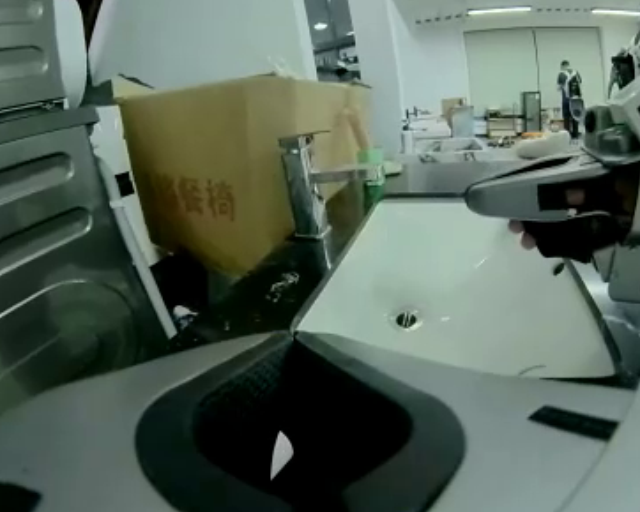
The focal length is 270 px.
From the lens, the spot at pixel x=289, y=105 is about 39.8 centimeters away.
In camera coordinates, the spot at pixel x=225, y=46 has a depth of 85.3 centimeters.
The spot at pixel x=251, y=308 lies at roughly 30.9 centimeters from the camera.
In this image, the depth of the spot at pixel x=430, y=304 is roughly 31.1 centimeters.
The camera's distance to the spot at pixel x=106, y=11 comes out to 89.2 centimeters.
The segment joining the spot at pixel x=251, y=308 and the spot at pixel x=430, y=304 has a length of 20.7 centimeters.
